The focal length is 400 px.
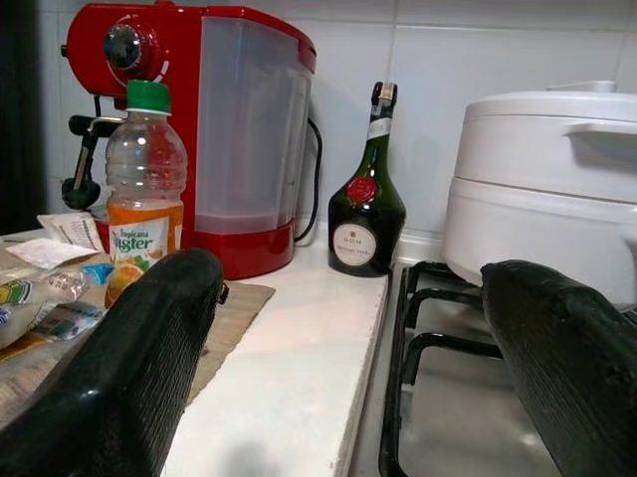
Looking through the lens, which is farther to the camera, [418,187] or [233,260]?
[418,187]

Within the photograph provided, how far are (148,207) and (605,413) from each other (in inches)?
10.53

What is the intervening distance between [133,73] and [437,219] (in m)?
0.416

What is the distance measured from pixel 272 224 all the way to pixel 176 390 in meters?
0.390

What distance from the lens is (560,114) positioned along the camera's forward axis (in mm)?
300

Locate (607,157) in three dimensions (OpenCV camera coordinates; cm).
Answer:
(21.1, -5.6, 28.9)

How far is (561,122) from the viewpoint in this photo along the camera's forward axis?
300mm

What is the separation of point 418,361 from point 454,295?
0.096 metres

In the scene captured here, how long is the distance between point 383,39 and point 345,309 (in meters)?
0.391

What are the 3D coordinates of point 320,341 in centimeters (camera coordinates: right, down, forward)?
(0.3, 8.5, 32.1)

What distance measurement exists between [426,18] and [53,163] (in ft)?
2.176

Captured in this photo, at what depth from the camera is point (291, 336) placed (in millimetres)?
324

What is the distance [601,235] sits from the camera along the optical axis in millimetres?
296

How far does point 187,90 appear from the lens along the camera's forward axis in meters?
0.397

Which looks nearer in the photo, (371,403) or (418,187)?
(371,403)

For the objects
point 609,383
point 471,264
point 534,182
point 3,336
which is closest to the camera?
point 609,383

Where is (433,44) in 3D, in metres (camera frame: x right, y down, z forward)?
(0.158, -0.261, 0.544)

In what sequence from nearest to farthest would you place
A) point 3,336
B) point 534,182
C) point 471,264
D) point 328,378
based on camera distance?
1. point 3,336
2. point 328,378
3. point 534,182
4. point 471,264

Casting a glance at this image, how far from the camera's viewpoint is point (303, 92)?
47.6 cm

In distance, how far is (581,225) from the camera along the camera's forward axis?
29.9 centimetres

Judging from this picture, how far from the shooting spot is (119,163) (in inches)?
10.39

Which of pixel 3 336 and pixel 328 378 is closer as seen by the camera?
pixel 3 336

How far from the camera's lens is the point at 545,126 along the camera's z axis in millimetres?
307
